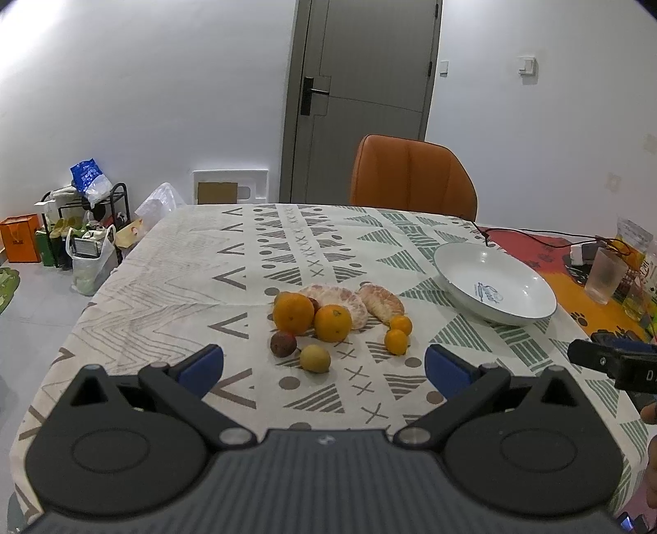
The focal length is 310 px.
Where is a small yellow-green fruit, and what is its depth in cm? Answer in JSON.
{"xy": [313, 358], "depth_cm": 26.7}
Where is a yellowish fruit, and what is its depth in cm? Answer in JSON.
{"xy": [331, 319], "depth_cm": 30.0}
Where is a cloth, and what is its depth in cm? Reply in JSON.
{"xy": [201, 280], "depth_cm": 37.1}
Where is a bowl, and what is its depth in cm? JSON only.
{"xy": [487, 280], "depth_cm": 45.4}
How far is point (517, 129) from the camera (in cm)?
102.1
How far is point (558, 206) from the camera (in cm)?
86.9
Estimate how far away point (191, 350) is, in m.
0.270
